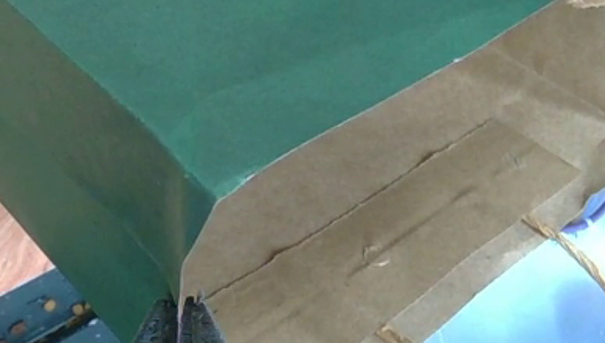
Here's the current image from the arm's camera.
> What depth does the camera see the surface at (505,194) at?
approx. 26.3 cm
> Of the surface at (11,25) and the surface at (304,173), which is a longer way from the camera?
the surface at (304,173)
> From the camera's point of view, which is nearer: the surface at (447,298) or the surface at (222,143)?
the surface at (222,143)
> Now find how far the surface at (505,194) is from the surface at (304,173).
approx. 7.7 cm
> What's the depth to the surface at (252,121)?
approx. 10.6 cm
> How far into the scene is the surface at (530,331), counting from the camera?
approx. 61.9 cm
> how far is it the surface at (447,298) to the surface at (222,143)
approx. 14.6 cm
